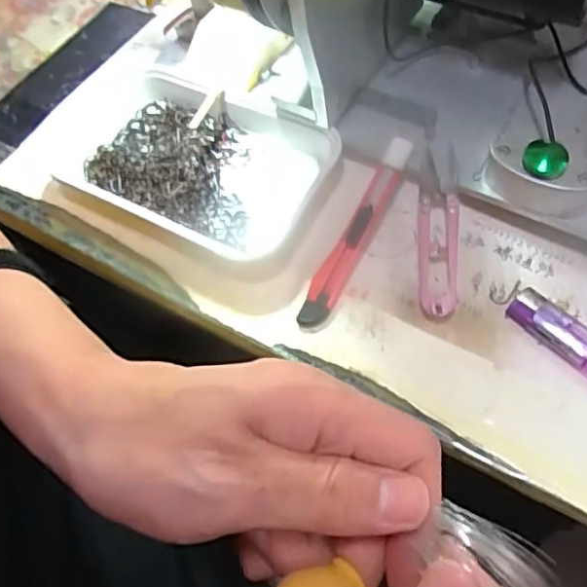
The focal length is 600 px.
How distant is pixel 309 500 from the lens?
0.720 feet

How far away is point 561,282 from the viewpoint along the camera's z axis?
0.324m

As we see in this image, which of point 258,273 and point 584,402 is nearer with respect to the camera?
point 584,402

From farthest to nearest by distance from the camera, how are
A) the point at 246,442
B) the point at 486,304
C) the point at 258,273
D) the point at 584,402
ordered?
the point at 258,273 > the point at 486,304 > the point at 584,402 > the point at 246,442

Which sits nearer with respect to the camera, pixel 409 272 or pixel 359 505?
pixel 359 505

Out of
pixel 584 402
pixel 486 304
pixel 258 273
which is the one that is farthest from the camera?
pixel 258 273

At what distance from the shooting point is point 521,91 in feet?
1.192

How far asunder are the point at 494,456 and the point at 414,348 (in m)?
0.062

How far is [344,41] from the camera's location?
0.379m

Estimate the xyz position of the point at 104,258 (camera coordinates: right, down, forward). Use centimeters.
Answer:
(-11.6, -2.5, 38.7)

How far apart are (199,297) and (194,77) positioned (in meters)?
0.170

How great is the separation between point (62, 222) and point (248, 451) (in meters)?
0.254

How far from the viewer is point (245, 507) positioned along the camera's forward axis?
218 millimetres

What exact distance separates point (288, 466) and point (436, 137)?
0.729ft

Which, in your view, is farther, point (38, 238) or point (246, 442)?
point (38, 238)

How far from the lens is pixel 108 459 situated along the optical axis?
22.5 cm

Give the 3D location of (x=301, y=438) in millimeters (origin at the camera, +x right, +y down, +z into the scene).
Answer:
(4, 48, 225)

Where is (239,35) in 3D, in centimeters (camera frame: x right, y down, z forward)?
(-3.8, -18.4, 40.4)

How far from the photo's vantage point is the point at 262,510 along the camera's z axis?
219mm

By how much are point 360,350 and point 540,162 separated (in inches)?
5.39

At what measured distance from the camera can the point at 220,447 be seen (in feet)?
0.718

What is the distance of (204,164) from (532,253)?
0.706ft

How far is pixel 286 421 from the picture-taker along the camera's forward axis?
22.3 centimetres
